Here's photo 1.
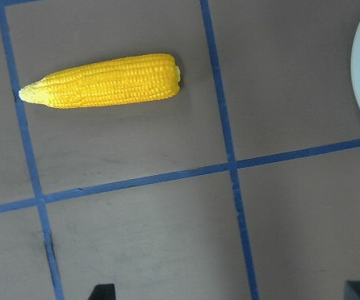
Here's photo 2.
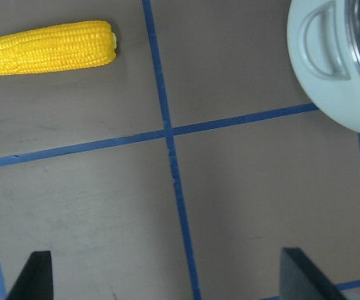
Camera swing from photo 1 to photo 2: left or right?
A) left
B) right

B

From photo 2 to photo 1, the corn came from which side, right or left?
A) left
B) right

A

